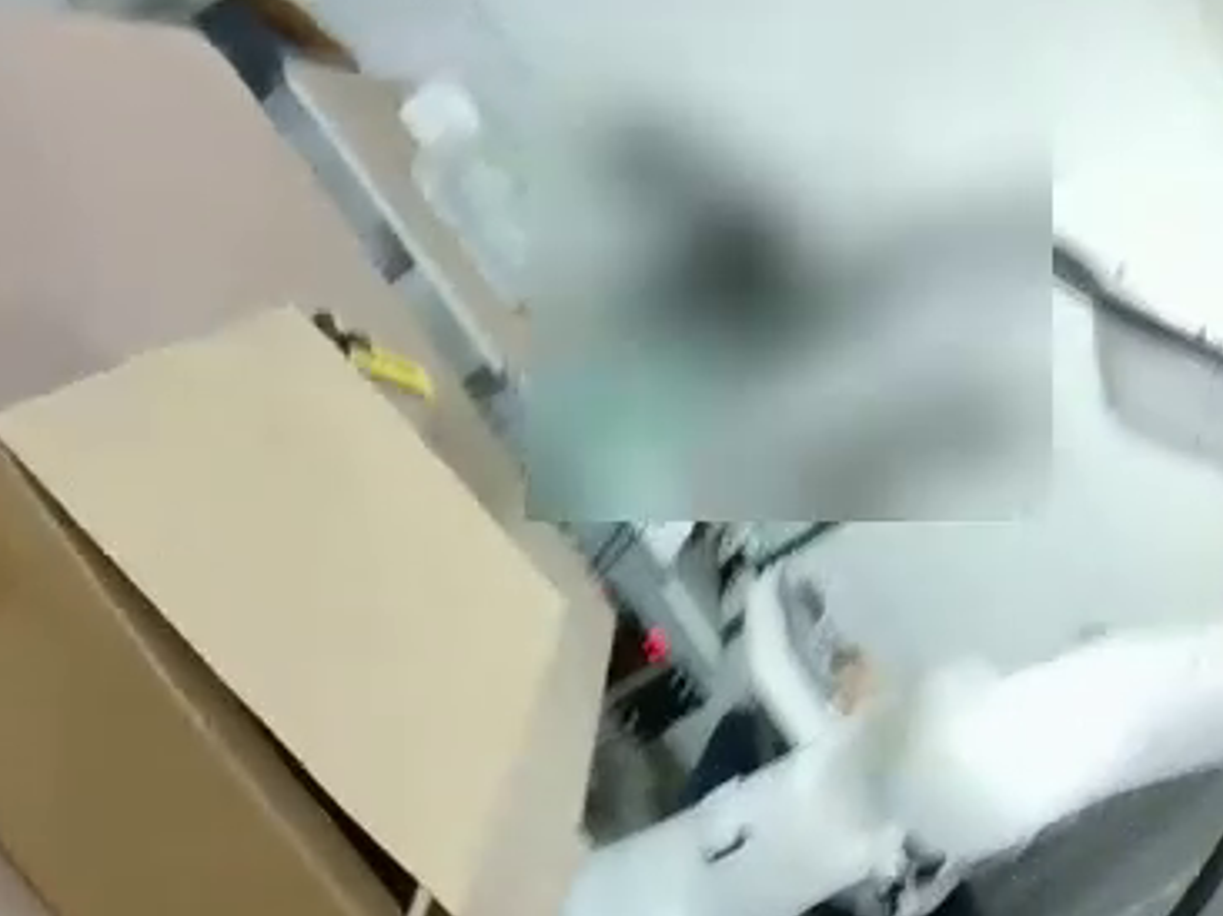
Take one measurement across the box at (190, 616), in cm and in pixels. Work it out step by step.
True size ≈ 18.2 cm
Edges: (11, 407), (446, 915)
Size in pixels = sqrt((446 - 11)^2 + (915 - 407)^2) = 669 px
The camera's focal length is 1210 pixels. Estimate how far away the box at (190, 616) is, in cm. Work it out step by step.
Depth = focal length * true size / size in pixels = 1210 * 18.2 / 669 = 32.9 cm
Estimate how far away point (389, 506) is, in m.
0.46
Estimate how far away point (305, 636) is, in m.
0.35
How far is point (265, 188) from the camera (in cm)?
81.0
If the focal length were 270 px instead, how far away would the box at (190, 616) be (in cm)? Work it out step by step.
Depth = focal length * true size / size in pixels = 270 * 18.2 / 669 = 7.3 cm
